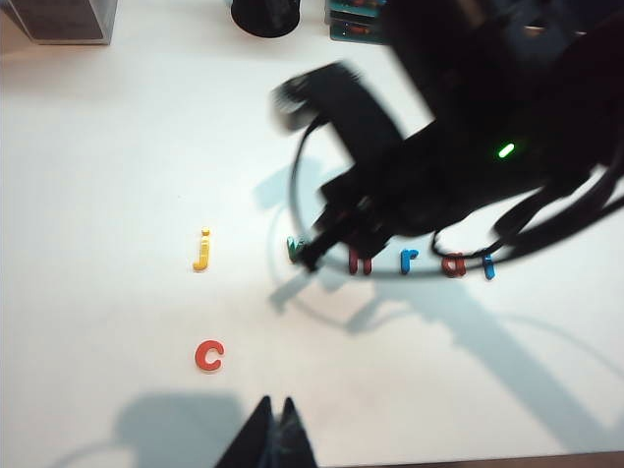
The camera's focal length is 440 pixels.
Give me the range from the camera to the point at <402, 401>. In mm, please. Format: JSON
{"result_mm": 374}
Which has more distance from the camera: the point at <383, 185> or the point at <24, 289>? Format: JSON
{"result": "point at <24, 289>"}
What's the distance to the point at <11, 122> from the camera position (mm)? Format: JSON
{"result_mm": 451}
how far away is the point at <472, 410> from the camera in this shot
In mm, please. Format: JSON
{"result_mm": 377}
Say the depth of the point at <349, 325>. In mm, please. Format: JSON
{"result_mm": 397}
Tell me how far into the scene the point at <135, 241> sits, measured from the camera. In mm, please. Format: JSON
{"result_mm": 410}
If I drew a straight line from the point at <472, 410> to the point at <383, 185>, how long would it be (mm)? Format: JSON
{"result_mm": 230}
